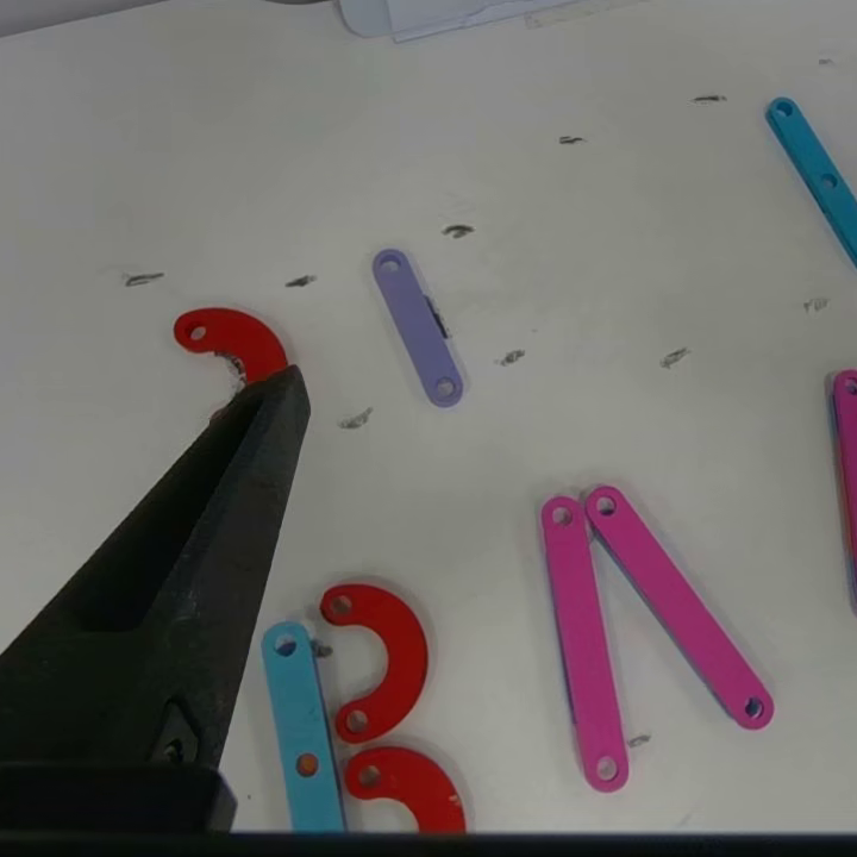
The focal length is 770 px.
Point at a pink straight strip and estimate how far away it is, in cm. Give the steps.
Position in the image: (565, 531)
Edge pixels: (557, 496), (609, 790)
Span in the image = sqrt((609 - 557)^2 + (790 - 496)^2) = 299 px
Actual span ≈ 13.2 cm
Distance from the camera = focal length * actual span / span in the image = 770 * 13.2 / 299 = 34.0 cm
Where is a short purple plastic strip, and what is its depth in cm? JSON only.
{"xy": [406, 301], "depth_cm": 38.6}
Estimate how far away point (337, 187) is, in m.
0.41
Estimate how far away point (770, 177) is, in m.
0.44
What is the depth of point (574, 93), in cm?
44.1
